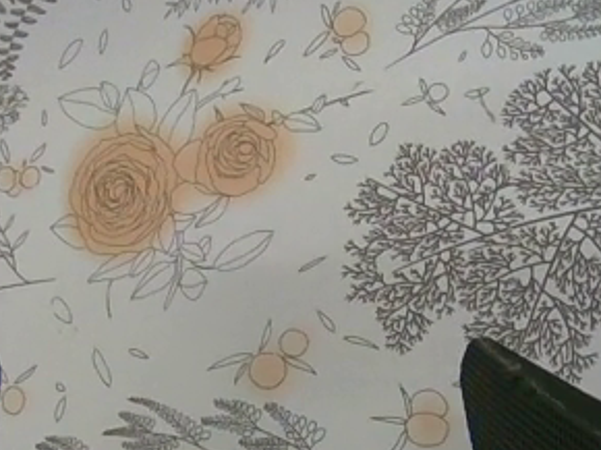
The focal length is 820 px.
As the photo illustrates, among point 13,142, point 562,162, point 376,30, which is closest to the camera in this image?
point 562,162

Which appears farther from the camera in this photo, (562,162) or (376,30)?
(376,30)

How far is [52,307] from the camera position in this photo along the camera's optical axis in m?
0.261

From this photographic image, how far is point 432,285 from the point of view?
223mm

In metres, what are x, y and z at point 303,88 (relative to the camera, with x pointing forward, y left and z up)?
(0.249, -0.001, 0.041)

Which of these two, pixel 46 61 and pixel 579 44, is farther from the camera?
pixel 46 61

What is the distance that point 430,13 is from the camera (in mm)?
242

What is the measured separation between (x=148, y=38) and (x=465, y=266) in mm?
131

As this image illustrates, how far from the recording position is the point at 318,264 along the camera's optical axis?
0.771ft

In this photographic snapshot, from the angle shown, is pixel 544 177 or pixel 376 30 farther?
pixel 376 30

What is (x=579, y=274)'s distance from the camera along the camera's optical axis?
0.212 meters

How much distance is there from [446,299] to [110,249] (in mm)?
107

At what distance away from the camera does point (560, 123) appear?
0.222 metres

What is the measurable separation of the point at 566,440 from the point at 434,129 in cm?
14.0

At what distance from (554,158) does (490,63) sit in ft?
0.108

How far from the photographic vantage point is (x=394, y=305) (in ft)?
0.739

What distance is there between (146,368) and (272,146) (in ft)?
0.255

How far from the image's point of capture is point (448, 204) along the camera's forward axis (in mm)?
227

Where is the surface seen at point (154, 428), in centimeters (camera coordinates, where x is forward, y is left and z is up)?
(24.0, 4.4, -6.1)

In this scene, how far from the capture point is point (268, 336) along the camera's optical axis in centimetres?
23.5

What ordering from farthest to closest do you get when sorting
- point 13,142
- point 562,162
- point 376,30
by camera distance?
point 13,142
point 376,30
point 562,162

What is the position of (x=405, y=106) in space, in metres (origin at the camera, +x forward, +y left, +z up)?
(0.238, -0.030, 0.034)

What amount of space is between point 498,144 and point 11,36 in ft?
0.587
